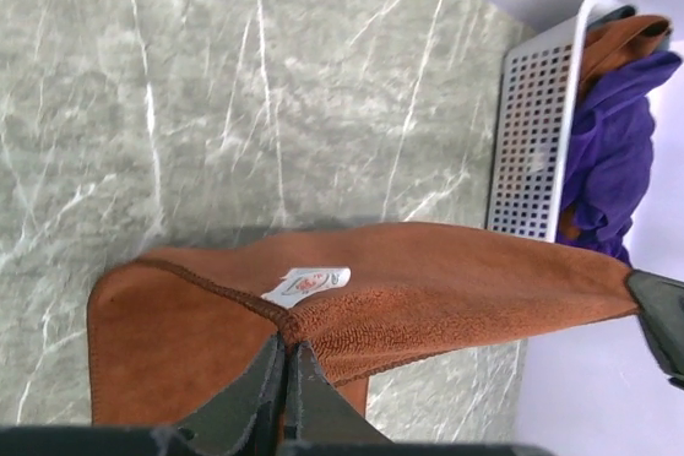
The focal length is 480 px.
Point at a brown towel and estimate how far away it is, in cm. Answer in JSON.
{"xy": [179, 318], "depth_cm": 36.7}
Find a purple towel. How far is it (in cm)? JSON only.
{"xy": [609, 152], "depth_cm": 54.1}
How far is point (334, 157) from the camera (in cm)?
44.1
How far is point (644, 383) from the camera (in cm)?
68.6
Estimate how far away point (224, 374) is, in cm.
39.4
